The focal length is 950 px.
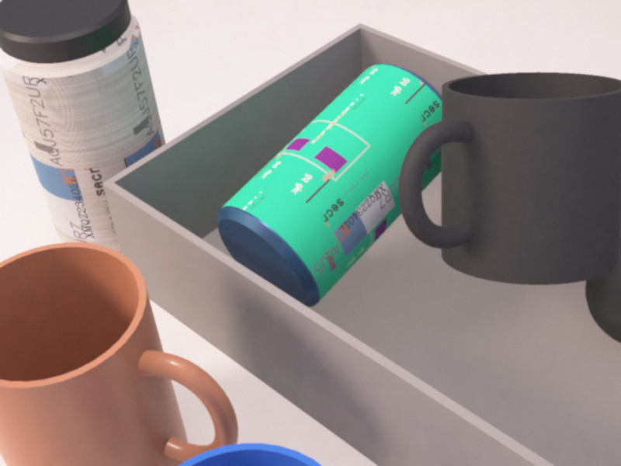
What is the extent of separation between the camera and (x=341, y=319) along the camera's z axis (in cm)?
50.5

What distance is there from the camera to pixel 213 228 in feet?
1.852

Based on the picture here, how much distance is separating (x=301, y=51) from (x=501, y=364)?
329 millimetres

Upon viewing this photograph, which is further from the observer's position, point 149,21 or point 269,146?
point 149,21

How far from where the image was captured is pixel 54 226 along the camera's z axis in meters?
0.566

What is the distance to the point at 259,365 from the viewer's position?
0.473 meters

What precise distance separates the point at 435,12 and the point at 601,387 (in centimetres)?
37.7

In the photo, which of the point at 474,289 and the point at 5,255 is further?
the point at 5,255

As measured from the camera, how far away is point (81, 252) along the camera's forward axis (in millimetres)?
414

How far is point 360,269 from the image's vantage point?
0.531 m

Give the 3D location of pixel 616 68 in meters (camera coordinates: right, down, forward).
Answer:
(0.213, -0.114, 0.665)

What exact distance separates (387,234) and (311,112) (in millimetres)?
94

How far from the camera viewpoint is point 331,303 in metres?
0.514

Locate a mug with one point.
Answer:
(108, 394)

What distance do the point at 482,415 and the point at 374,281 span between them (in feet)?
0.343

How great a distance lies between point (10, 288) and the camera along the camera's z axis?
41.5 cm

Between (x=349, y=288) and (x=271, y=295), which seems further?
(x=349, y=288)

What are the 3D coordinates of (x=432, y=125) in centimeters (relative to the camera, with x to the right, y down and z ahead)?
(5.2, -4.5, 40.2)
